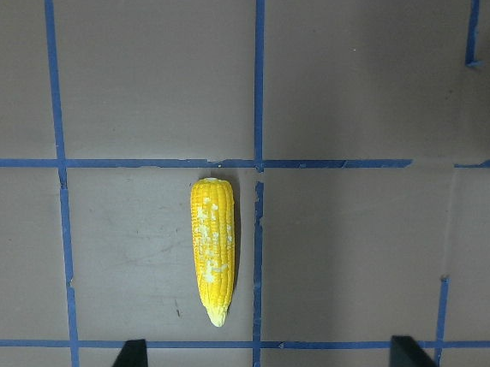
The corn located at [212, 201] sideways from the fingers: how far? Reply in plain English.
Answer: Maybe 3.8 cm left.
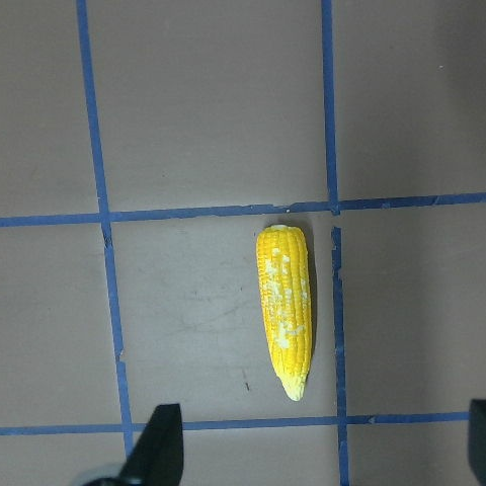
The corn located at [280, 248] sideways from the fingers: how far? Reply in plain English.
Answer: Maybe 1.7 cm left.
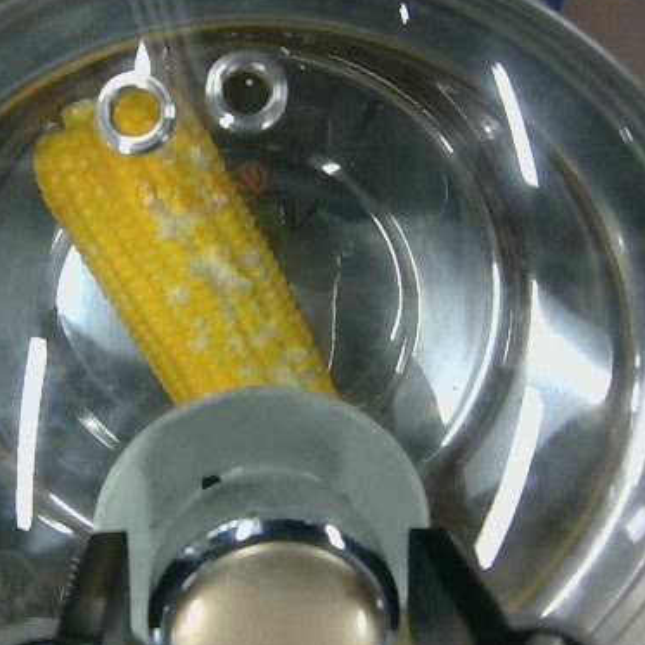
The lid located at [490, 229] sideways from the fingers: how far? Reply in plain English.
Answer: Maybe 7.8 cm right.
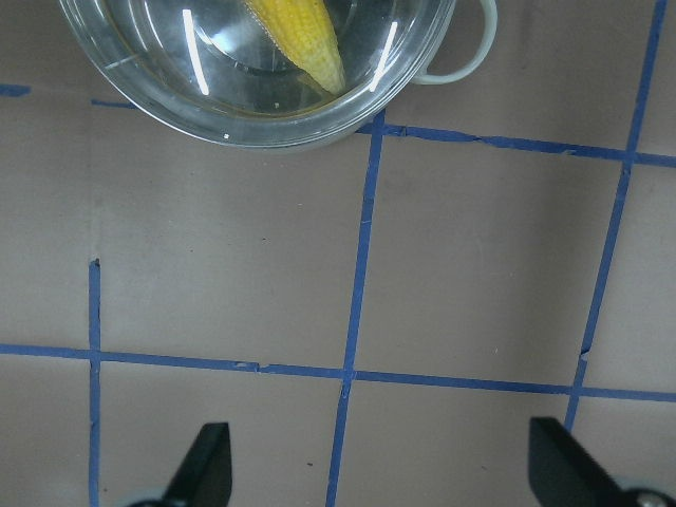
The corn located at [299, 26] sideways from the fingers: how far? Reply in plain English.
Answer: Maybe 4.0 cm left.
